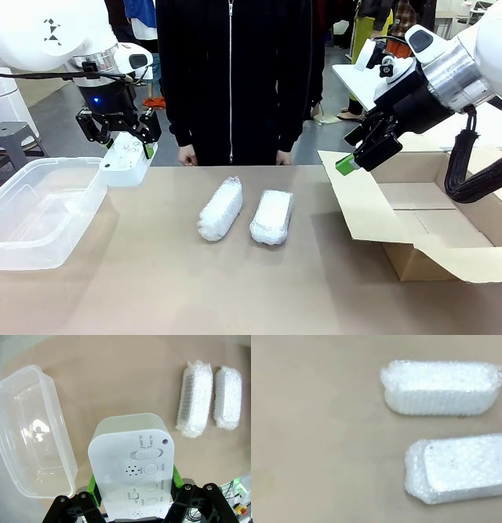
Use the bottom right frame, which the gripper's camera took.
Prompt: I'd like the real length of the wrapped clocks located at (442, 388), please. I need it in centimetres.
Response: 16.6 centimetres.

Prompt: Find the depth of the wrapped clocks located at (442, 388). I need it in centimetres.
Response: 42.0 centimetres.

